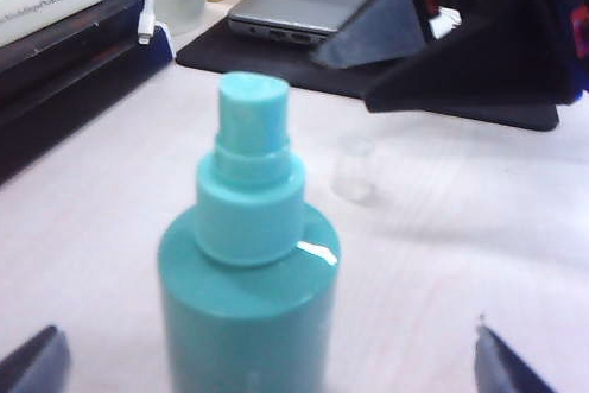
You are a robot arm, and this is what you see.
If the photo is rotated 90 degrees clockwise, which ends up farther right: the lid near [353, 171] or the sprayer near [251, 283]?
a) the lid b) the sprayer
a
If the sprayer near [251, 283] rolls and bumps the lid near [353, 171], does the lid near [353, 171] get pushed left or right as the camera sees it?
a) left b) right
b
To start with the rightmost of the two items in the image, which should the arm pick up, the lid near [353, 171] or the sprayer near [251, 283]?
a) the sprayer b) the lid
b
Would a depth camera at this viewpoint give the lid near [353, 171] a greater depth reading than the sprayer near [251, 283]?
a) yes b) no
a
